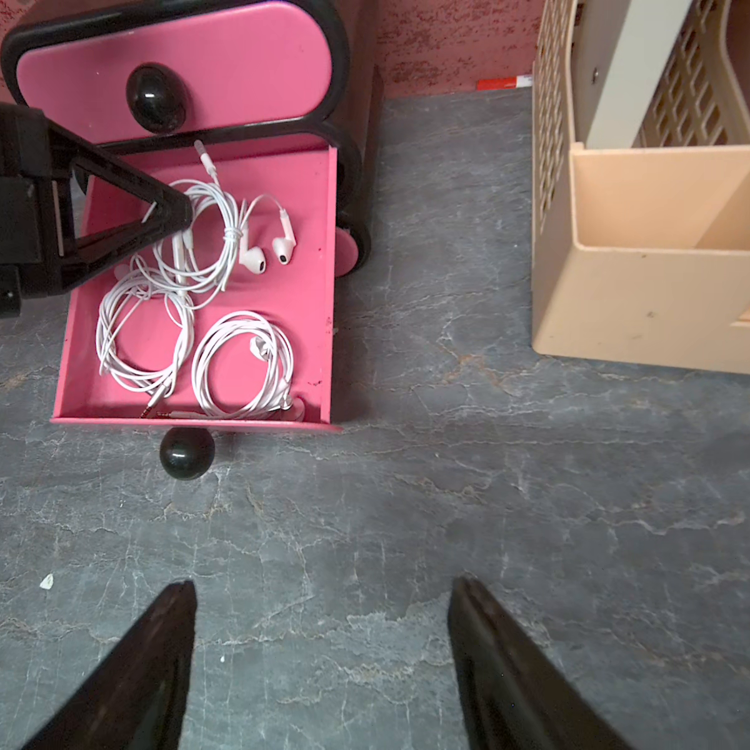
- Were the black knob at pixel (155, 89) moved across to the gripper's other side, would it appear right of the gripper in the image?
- Yes.
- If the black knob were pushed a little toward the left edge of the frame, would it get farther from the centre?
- Yes.
